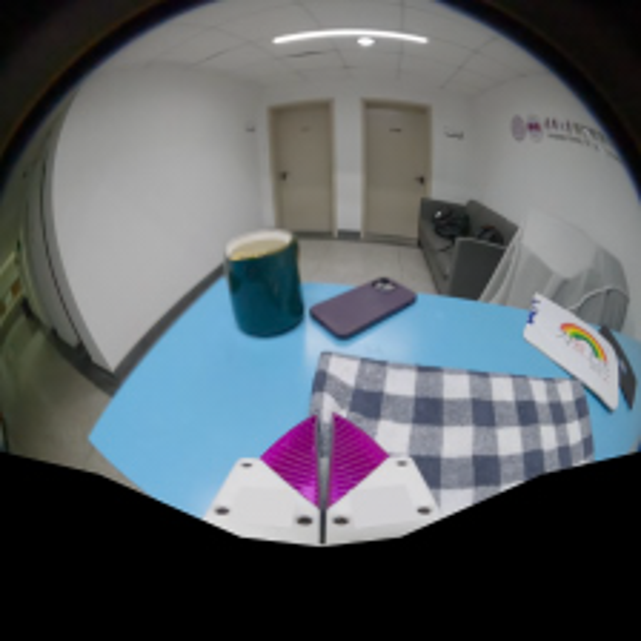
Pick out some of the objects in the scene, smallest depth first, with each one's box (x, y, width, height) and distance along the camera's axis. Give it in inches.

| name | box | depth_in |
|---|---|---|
| checkered cloth | [312, 352, 280, 163] | 7.2 |
| dark green mug | [226, 229, 77, 109] | 11.0 |
| purple smartphone | [309, 278, 106, 60] | 14.0 |
| gray sofa | [418, 197, 100, 103] | 58.9 |
| black bag | [478, 226, 26, 20] | 68.5 |
| black bag | [432, 209, 37, 34] | 88.3 |
| beige door | [363, 103, 66, 137] | 105.1 |
| beige door | [272, 103, 63, 129] | 115.3 |

